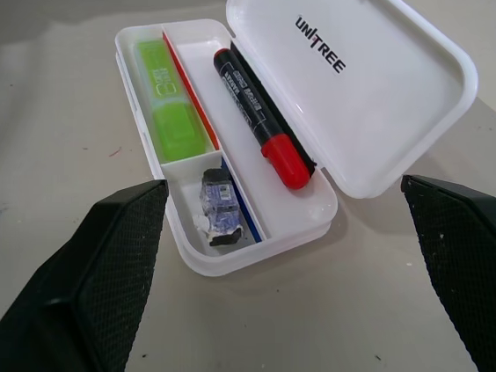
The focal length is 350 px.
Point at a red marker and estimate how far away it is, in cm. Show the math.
Location: (278, 148)
Edge pixels: (249, 126), (270, 112)
Apparent span = √((270 − 249)² + (126 − 112)²) = 25 px
Physical span ≈ 1.6 cm
Depth = focal length × physical span ÷ apparent span = 350 × 1.6 ÷ 25 = 22.4 cm
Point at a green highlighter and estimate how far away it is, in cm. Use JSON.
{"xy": [177, 121], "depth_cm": 21.1}
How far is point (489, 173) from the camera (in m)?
0.23
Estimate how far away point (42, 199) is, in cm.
18.8
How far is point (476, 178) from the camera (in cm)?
23.0
